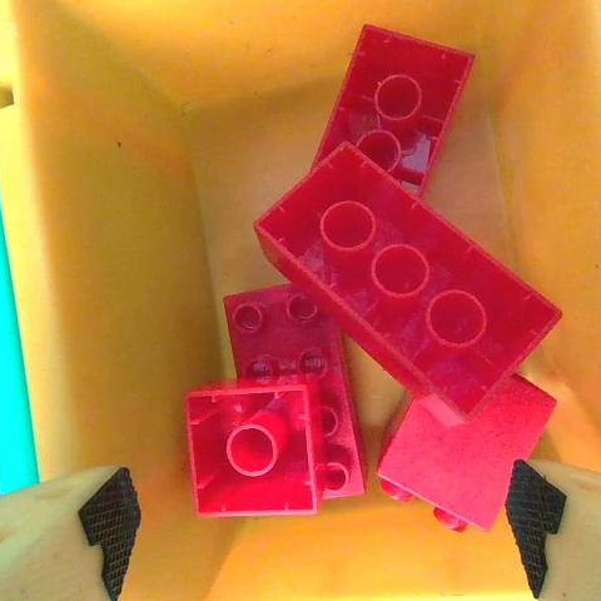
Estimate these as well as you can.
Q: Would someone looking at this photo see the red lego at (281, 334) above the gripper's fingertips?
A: Yes
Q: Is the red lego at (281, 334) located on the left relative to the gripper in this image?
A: Yes
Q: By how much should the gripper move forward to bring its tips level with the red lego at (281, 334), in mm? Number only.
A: 59
